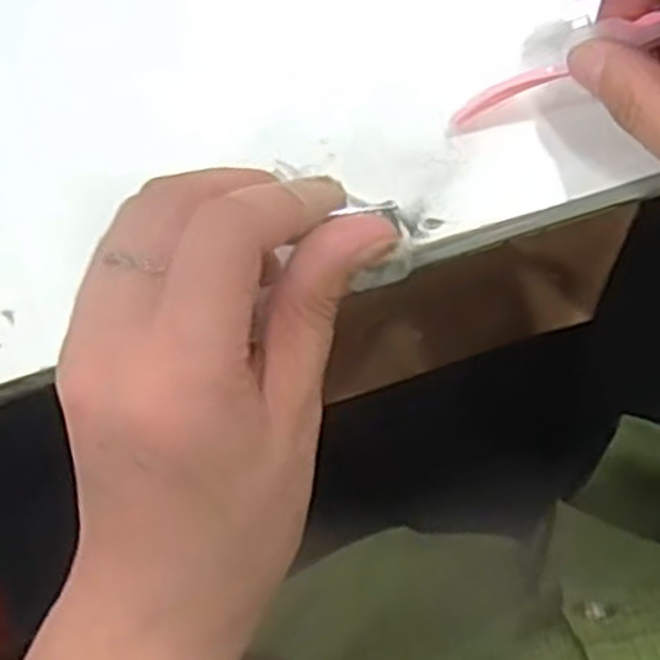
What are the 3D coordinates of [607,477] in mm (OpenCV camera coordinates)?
(143, 75, 465)

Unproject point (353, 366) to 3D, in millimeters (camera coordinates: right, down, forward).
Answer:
(29, 37, 1008)

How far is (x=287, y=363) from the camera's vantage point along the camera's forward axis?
0.232 m

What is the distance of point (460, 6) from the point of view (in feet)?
0.917

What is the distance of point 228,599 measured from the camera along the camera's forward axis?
24.3 cm

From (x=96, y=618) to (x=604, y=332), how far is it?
1.225 feet

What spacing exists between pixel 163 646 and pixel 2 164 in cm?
14.8

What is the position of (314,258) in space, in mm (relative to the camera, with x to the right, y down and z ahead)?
(-3, -18, 228)

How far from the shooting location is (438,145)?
271mm

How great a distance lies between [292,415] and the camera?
0.233 metres

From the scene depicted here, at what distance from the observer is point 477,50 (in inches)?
10.82

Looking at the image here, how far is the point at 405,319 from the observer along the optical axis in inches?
39.98

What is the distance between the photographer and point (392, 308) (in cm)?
101.4

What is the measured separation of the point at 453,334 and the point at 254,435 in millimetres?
811

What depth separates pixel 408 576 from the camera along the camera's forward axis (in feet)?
1.439

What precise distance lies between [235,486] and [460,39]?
15.2 cm
